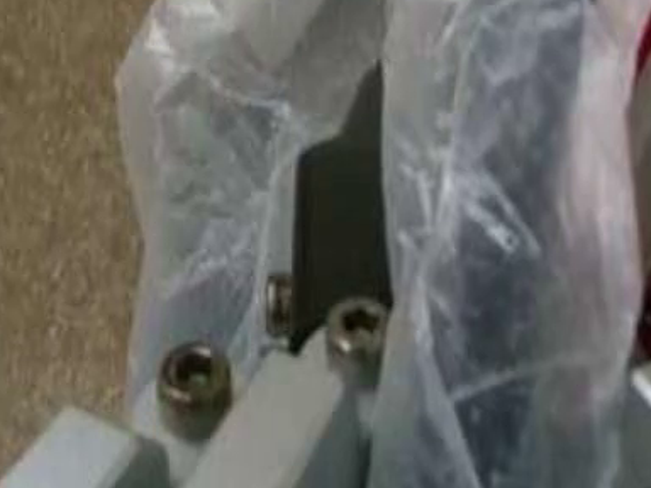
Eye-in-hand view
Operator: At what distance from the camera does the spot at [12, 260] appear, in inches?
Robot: 14.2 inches
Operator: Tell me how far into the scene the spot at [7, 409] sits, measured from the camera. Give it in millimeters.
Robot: 348 millimeters
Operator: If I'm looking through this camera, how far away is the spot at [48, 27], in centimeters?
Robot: 39.1 centimeters
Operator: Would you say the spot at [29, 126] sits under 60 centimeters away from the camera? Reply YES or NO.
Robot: YES
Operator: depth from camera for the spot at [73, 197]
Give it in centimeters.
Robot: 37.9 centimeters
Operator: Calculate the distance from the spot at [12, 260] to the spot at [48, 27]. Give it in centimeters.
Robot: 8.8 centimeters
